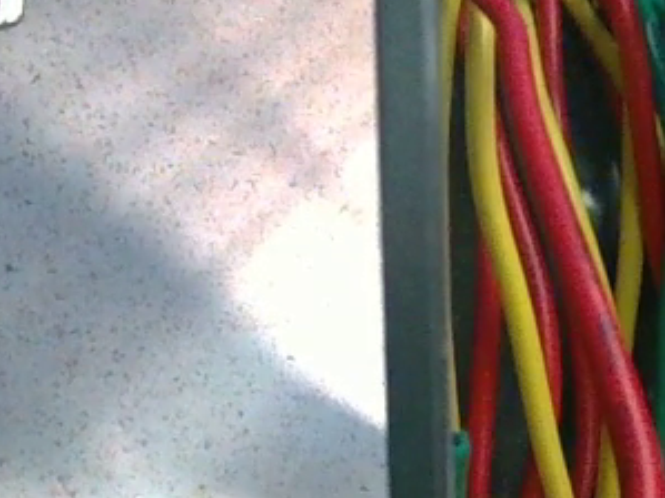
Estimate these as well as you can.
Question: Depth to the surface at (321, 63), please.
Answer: About 60.7 cm from the camera.

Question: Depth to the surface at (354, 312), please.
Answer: About 56.5 cm from the camera.

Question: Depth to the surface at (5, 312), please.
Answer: About 40.8 cm from the camera.

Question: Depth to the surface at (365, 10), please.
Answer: About 65.6 cm from the camera.

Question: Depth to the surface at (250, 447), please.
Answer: About 48.0 cm from the camera.

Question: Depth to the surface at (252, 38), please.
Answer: About 56.6 cm from the camera.

